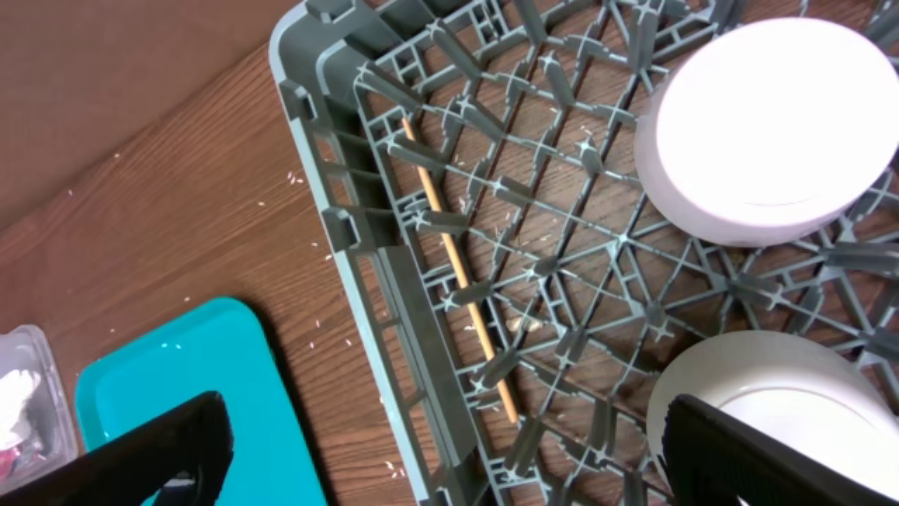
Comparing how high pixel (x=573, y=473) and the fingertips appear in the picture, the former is lower.
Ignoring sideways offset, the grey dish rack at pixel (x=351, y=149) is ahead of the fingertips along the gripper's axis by 27.9cm.
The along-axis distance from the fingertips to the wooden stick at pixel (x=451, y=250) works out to 23.5cm.
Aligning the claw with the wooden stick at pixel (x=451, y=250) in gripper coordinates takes 0.3cm to the right and 6.8cm down.
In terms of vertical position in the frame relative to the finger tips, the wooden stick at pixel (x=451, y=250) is further up.
